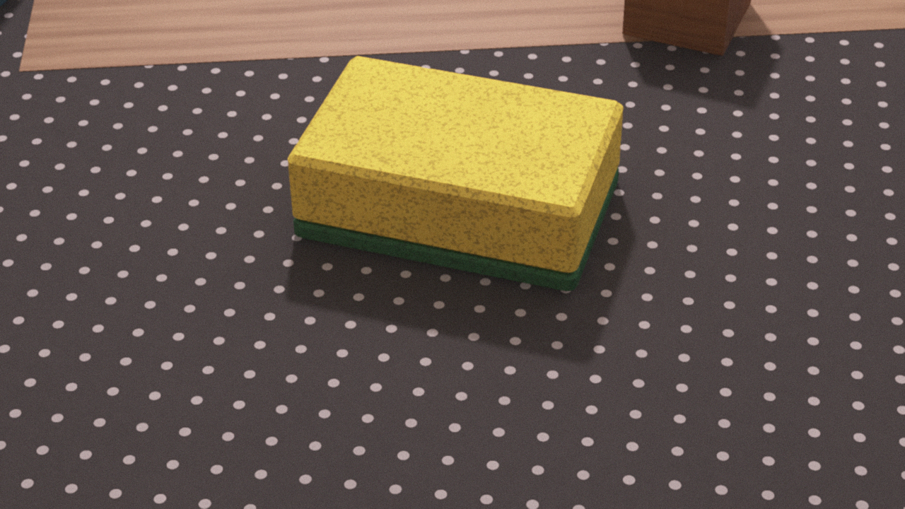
is the sponge located at (457, 172) more distant from the lens than the surface at (544, 68)
True or false? False
I'd like the distance from the camera to the surface at (453, 119). Use inches. Roughly is fine. 19
the depth at the surface at (522, 125)? Use inches. Roughly is fine. 19
Say the depth of the surface at (492, 89). Use inches. Roughly is fine. 20
distance camera the surface at (339, 166)
Use inches. Roughly is fine. 19
Distance of the surface at (359, 216) from the lens? Use inches. Roughly is fine. 19
How far into the scene is the surface at (411, 39), counting from the camera? Use inches. Roughly is fine. 23
